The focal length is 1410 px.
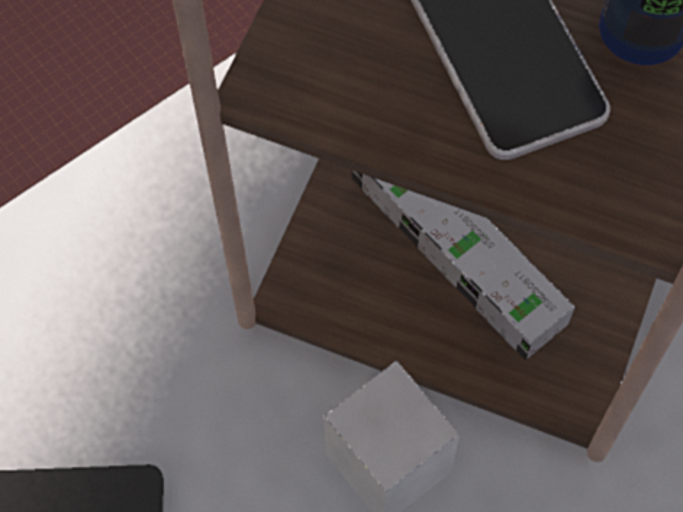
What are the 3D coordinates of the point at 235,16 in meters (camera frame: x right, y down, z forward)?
(-0.157, -0.355, 2.090)

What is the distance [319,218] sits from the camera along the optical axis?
1.125 meters

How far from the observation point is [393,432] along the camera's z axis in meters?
0.964

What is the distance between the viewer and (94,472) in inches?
41.02

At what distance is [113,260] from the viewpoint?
44.29 inches

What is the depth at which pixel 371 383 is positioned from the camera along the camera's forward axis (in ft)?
3.212

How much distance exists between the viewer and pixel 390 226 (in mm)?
1121

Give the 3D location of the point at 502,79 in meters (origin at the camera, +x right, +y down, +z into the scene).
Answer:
(0.092, -0.101, 0.802)

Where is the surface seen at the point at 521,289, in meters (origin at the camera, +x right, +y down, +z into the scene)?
(0.135, 0.025, 1.058)

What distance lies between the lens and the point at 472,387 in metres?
1.065

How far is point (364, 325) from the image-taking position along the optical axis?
1.087 m

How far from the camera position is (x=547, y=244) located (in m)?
1.114
